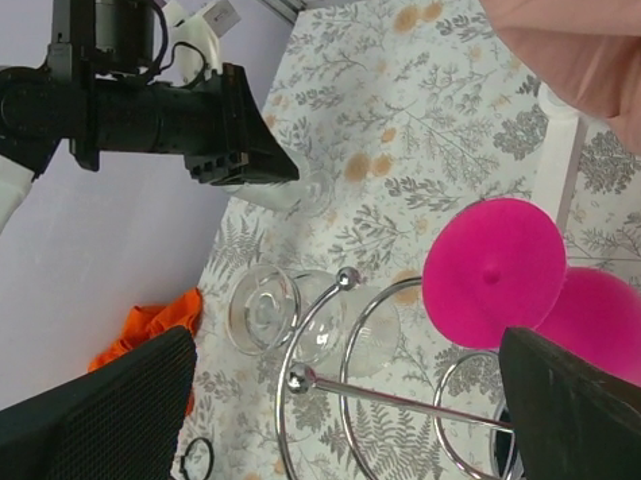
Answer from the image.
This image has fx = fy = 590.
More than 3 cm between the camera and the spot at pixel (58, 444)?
yes
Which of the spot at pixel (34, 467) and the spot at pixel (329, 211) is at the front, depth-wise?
the spot at pixel (34, 467)
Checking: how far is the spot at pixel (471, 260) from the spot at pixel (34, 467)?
around 23.7 cm
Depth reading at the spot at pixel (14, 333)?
around 77.2 cm
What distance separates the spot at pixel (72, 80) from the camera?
around 43.1 cm
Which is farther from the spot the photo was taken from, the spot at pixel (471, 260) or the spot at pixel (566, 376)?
the spot at pixel (471, 260)
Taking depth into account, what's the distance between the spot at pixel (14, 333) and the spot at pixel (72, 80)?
around 47.0 cm
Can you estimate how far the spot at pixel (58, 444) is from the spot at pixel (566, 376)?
around 8.5 cm
